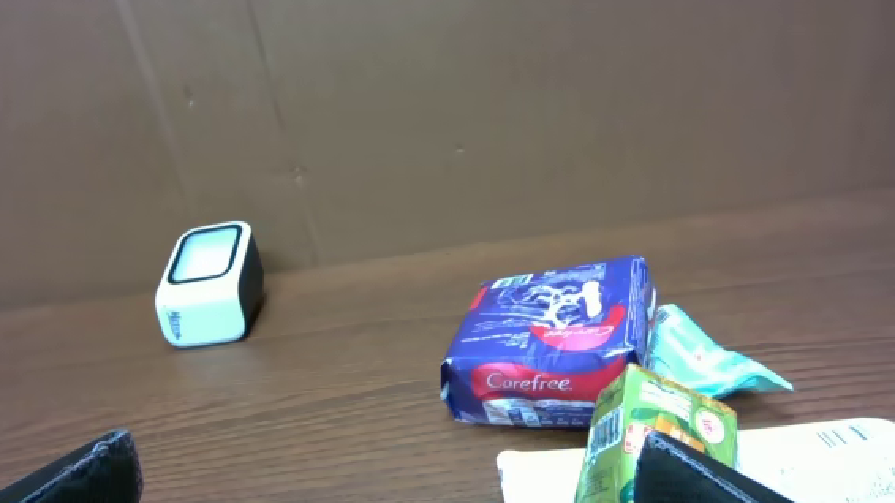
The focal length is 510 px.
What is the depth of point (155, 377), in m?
0.492
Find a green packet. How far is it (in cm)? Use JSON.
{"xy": [644, 402], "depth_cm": 23.5}
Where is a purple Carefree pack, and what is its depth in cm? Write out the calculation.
Pixel: (552, 336)
Opposite edges: (454, 341), (645, 341)
Size in the image = 645 - 454 = 191 px
Real size ~ 11.9 cm
Distance from the camera = focal length * real size / size in the image = 510 * 11.9 / 191 = 31.8 cm
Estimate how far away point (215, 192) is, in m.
0.631
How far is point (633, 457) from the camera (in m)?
0.217
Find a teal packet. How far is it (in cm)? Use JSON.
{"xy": [690, 359], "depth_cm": 33.3}
